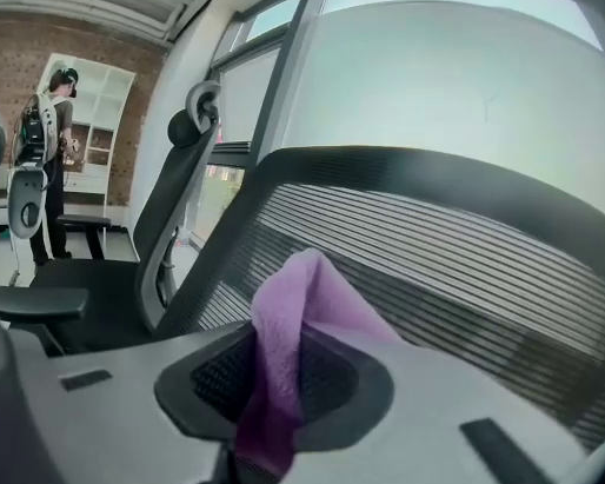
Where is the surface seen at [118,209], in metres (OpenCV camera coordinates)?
(-2.271, -0.385, 1.494)

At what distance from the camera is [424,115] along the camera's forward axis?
0.488 metres

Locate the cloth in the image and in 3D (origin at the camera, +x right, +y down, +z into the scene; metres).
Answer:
(292,311), at (-0.005, 0.039, 0.097)

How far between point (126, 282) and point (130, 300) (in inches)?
4.59

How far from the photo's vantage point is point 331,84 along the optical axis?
0.640 m

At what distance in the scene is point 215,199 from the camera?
1122 millimetres

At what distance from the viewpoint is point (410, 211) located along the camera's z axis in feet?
0.410

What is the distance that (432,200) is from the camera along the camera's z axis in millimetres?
116

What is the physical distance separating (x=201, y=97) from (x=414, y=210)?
20.86 inches

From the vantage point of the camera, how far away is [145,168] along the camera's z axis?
1056mm

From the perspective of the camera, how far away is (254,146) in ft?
2.424

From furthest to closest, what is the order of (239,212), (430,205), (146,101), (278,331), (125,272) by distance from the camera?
(146,101), (125,272), (239,212), (430,205), (278,331)

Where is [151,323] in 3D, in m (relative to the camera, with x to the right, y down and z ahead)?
(-0.373, 0.215, 0.333)

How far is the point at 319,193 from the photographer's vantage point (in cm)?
16.4

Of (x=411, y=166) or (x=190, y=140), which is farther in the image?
(x=190, y=140)

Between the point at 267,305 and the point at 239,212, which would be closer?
the point at 267,305

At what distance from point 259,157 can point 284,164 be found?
65.0 centimetres

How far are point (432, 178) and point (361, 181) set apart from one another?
0.183ft
